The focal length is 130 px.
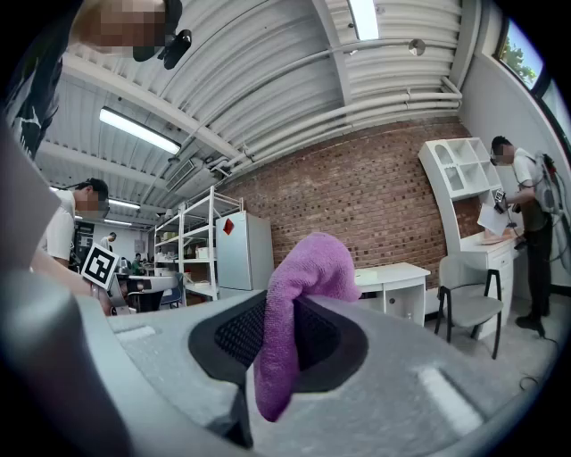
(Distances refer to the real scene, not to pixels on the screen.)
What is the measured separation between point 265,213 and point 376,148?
6.025 feet

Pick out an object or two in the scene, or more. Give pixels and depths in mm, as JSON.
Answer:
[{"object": "cloth", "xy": [282, 325], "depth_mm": 86}]

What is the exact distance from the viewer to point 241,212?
4.776 ft

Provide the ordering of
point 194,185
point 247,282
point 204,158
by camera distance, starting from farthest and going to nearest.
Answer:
point 194,185 → point 204,158 → point 247,282

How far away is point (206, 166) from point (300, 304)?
281.9 centimetres

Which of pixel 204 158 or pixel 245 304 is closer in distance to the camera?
pixel 245 304

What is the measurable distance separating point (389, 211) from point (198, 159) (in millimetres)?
3119

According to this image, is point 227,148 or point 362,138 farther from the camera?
point 227,148

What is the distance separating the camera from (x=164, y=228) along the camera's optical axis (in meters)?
2.911

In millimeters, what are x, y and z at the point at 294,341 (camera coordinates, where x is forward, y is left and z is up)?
(87, -11, -93)

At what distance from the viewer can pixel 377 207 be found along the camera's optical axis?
1354 millimetres

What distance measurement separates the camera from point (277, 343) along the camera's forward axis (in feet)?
0.275

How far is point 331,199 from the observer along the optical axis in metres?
1.625

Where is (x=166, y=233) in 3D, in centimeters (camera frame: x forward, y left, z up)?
(240.1, 247.9, -19.7)

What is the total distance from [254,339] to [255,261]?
56.75 inches

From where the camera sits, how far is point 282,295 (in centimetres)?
8.7

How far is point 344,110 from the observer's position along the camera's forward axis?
121.8cm

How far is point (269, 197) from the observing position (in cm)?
207.3
